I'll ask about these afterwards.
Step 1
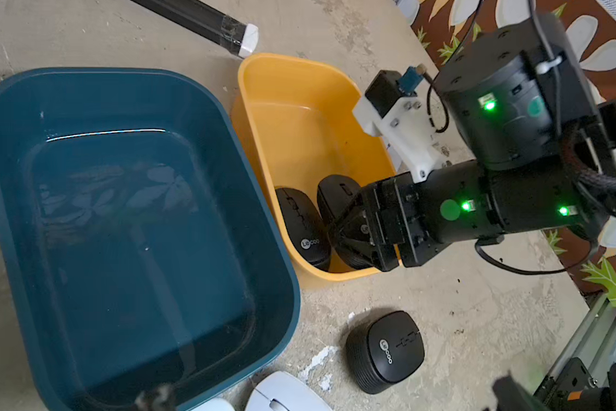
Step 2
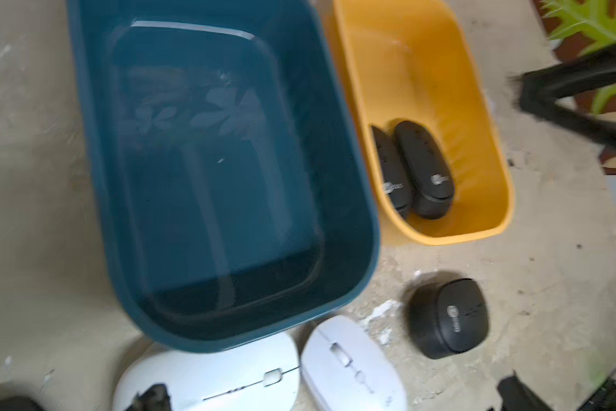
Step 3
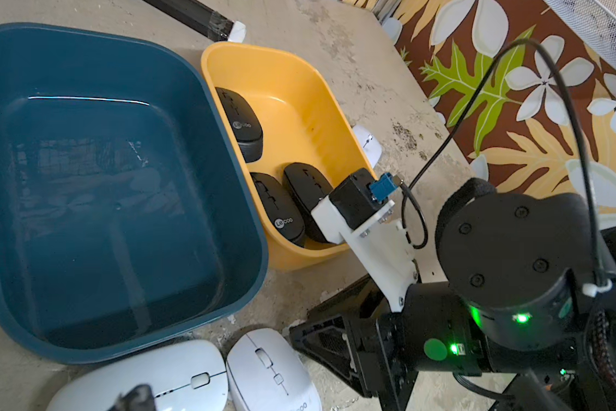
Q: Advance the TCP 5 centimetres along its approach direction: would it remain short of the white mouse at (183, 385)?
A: Yep.
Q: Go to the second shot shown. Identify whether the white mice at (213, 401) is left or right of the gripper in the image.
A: left
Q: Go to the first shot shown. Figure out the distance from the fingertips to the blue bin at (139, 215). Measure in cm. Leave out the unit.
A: 27.9
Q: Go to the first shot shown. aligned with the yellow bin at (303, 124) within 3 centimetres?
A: Nope.
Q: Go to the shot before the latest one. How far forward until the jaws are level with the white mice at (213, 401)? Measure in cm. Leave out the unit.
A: 7.4
